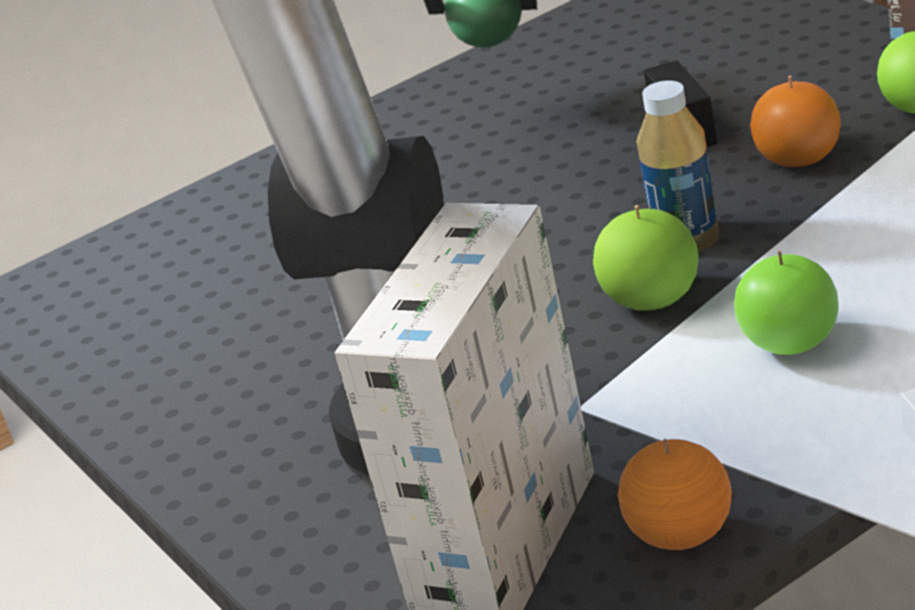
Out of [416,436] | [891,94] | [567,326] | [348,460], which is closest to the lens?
[416,436]

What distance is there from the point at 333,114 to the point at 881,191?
52.2 centimetres

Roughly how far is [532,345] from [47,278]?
0.63 metres

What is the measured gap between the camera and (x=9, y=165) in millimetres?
3299

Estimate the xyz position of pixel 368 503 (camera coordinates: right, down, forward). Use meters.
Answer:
(-0.059, 0.132, 1.222)

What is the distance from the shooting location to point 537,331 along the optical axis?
3.613ft

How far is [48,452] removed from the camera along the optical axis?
8.155ft

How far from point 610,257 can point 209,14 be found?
2539 mm

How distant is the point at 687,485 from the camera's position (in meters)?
1.08

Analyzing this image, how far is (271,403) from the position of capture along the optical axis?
134.7 centimetres

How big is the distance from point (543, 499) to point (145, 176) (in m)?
2.13

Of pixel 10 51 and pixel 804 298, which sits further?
pixel 10 51

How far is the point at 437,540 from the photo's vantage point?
1.06m

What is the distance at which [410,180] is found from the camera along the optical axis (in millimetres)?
1140

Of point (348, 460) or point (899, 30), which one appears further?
point (899, 30)

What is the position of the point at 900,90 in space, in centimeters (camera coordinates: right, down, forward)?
(35.6, -17.3, 148.1)

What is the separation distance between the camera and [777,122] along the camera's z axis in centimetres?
144.6
